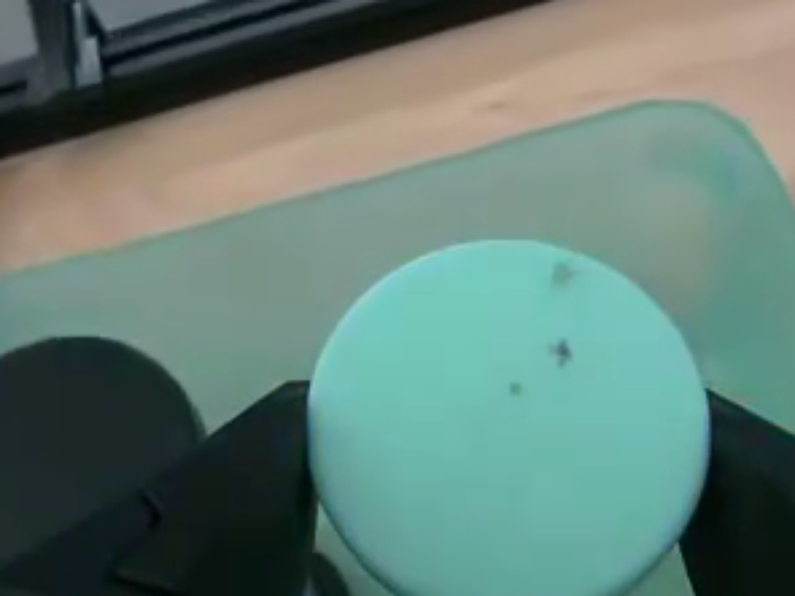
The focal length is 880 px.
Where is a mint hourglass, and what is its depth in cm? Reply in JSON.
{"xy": [510, 438], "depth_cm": 9.4}
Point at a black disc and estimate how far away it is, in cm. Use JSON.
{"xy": [39, 454], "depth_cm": 11.8}
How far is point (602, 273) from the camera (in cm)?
10.4
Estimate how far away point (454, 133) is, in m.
0.277
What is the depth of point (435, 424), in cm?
9.5
